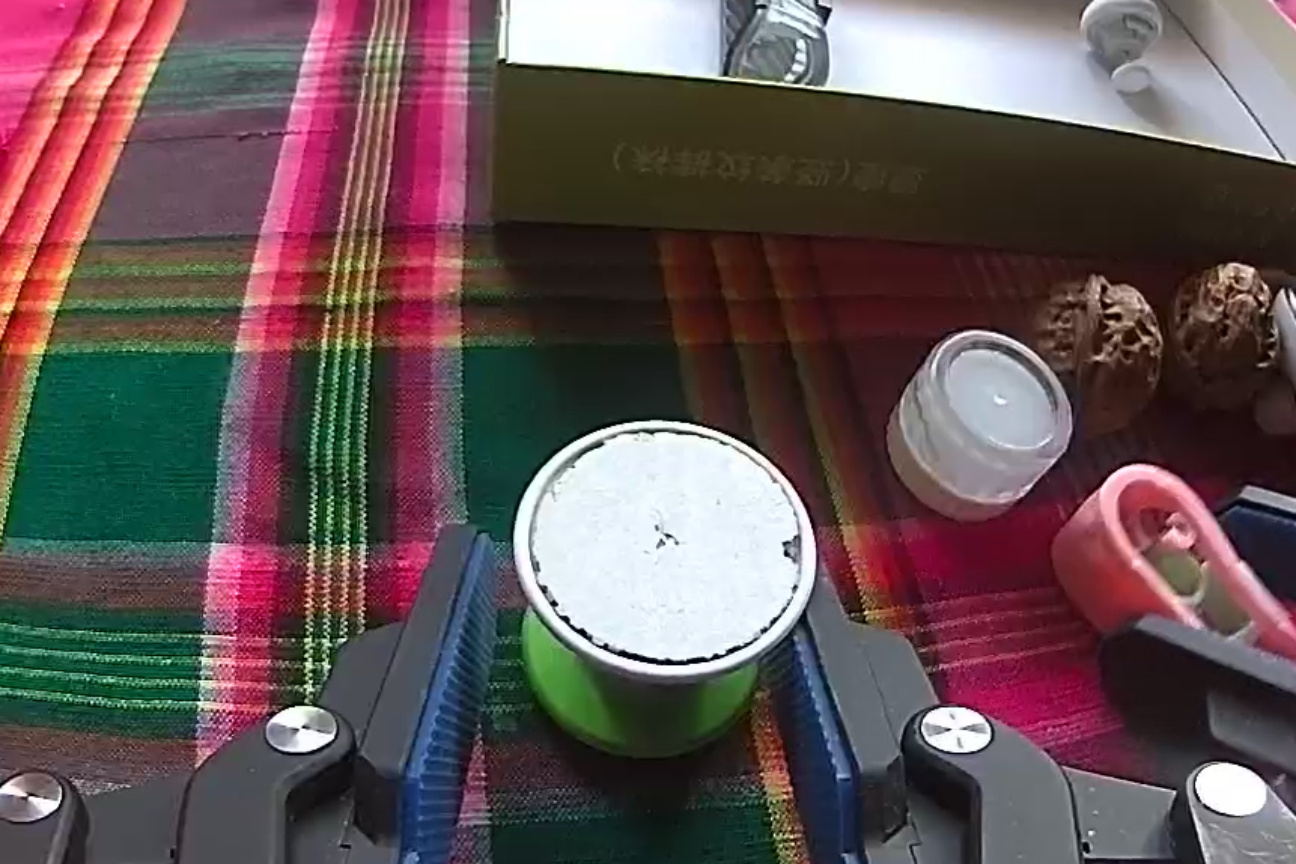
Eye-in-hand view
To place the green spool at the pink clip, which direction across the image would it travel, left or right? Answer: right
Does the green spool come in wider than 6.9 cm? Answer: no
